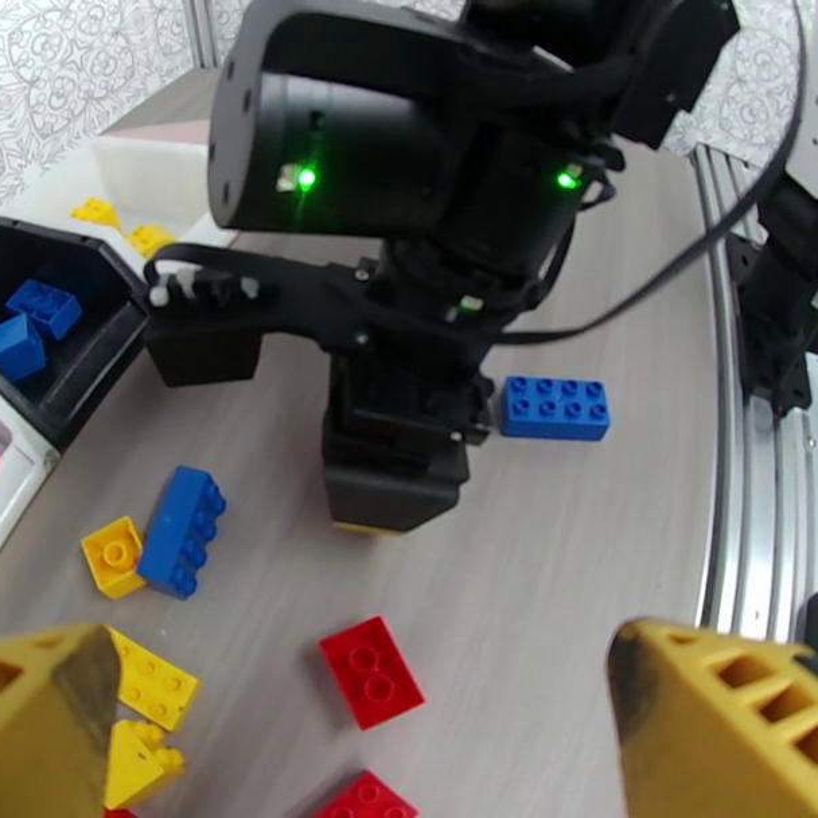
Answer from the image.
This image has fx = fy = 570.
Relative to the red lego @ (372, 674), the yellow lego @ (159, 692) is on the left in the image.
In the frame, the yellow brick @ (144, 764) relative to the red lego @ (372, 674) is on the left.
